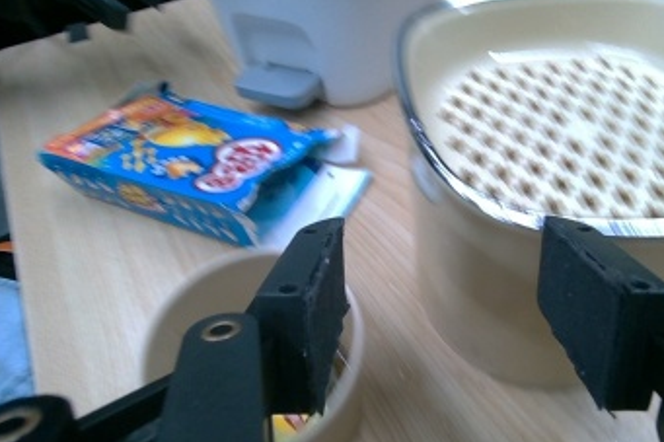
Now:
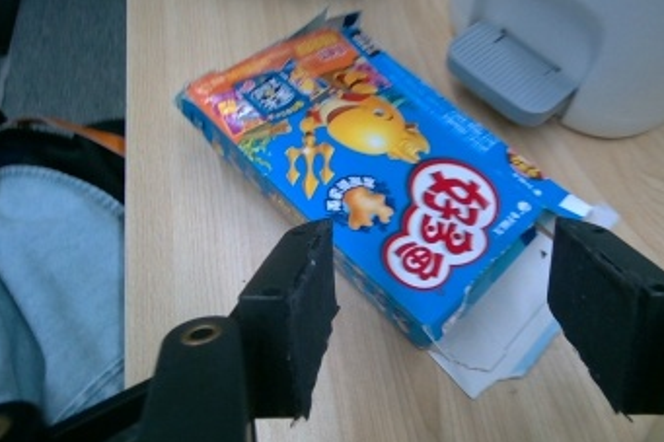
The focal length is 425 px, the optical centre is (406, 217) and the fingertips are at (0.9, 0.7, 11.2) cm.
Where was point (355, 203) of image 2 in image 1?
[174, 168]
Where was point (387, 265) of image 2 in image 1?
[197, 188]
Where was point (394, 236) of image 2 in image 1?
[203, 176]
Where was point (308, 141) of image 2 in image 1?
[136, 148]
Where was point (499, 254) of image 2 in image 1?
[281, 169]
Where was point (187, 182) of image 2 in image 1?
[63, 220]
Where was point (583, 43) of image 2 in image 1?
[305, 46]
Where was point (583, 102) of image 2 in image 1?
[329, 83]
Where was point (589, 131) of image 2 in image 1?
[347, 102]
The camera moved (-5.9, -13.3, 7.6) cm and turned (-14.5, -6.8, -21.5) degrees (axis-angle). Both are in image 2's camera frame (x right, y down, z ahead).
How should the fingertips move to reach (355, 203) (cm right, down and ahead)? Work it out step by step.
Match in image 1: (174, 168)
Lens distortion: small
Corrected for the turn = (174, 168) rotated by (14.5, 6.8, 21.5) degrees = (273, -16)
Shift in y = -16 - 203 = -219 px
Pixels from centre = -16 - 217 = -233 px
Depth = (focal length * move down - pixels from centre * move ahead) / shift = (425 * (-13.3) - (-233) * 7.6) / (-219) = (-5652.5 - (-1770.8)) / (-219) = -3881.7 / (-219) = 17.7 cm
Right of the camera = (x - centre x) * depth / focal length = (355 - 406) * 17.7 / 425 = -2.1 cm
Down from the camera = (y - centre y) * depth / focal length = (203 - 217) * 17.7 / 425 = -0.6 cm
Offset = (right, down, depth) - fingertips = (-2.1, -0.6, 17.7) - (0.9, 0.7, 11.2) = (-3.0, -1.3, 6.5) cm
Between the fingers? no
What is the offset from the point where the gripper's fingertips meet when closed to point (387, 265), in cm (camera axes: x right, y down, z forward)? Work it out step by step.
Match in image 1: (197, 188)
Lens distortion: small
Corrected for the turn = (197, 188) rotated by (14.5, 6.8, 21.5) degrees = (289, 13)
Shift in y = 13 - 265 = -252 px
Pixels from centre = 13 - 217 = -204 px
Depth = (focal length * move down - pixels from centre * move ahead) / shift = (425 * (-13.3) - (-204) * 7.6) / (-252) = (-5652.5 - (-1550.4)) / (-252) = -4102.1 / (-252) = 16.3 cm
Right of the camera = (x - centre x) * depth / focal length = (387 - 406) * 16.3 / 425 = -0.7 cm
Down from the camera = (y - centre y) * depth / focal length = (265 - 217) * 16.3 / 425 = 1.8 cm
Offset = (right, down, depth) - fingertips = (-0.7, 1.8, 16.3) - (0.9, 0.7, 11.2) = (-1.6, 1.1, 5.1) cm
Between the fingers? no
